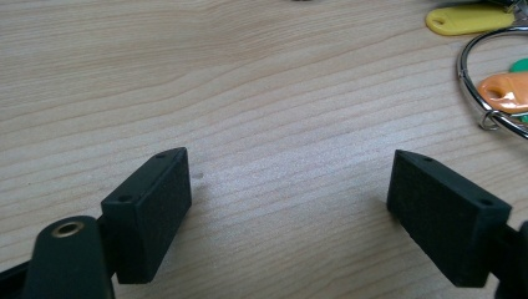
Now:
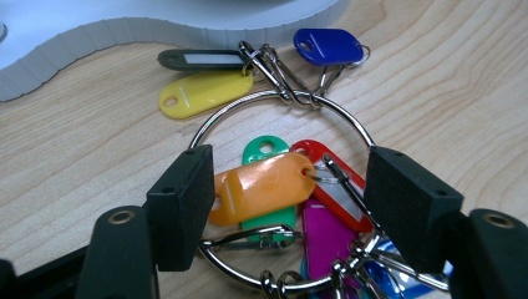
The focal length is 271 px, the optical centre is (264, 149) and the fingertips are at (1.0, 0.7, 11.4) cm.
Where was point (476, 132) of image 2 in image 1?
out of view
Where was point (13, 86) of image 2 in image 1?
out of view
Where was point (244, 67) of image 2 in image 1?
[511, 6]
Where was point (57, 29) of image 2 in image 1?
out of view
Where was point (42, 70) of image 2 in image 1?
out of view
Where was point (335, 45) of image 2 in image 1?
out of view
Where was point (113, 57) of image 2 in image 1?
out of view
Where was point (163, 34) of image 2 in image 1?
out of view
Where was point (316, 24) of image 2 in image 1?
out of view
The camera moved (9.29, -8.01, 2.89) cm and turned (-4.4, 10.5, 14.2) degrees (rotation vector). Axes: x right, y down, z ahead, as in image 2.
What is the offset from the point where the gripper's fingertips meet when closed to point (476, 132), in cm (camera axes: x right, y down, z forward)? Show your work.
In image 1: out of view, so can't triangulate
Estimated depth ≈ 13.5 cm
Right of the camera = (x − centre x) × depth / focal length = (476 − 264) × 13.5 / 271 = 10.6 cm
Down from the camera = (y − centre y) × depth / focal length = (132 − 149) × 13.5 / 271 = -0.8 cm
Offset = (right, down, depth) − fingertips = (10.6, -0.8, 13.5) − (1.0, 0.7, 11.4) = (9.6, -1.5, 2.1) cm
Between the fingers? no
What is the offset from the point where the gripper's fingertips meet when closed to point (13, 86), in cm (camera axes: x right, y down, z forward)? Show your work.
In image 1: out of view, so can't triangulate
Estimated depth ≈ 12.3 cm
Right of the camera = (x − centre x) × depth / focal length = (13 − 264) × 12.3 / 271 = -11.4 cm
Down from the camera = (y − centre y) × depth / focal length = (86 − 149) × 12.3 / 271 = -2.9 cm
Offset = (right, down, depth) − fingertips = (-11.4, -2.9, 12.3) − (1.0, 0.7, 11.4) = (-12.4, -3.6, 0.9) cm
Between the fingers? no
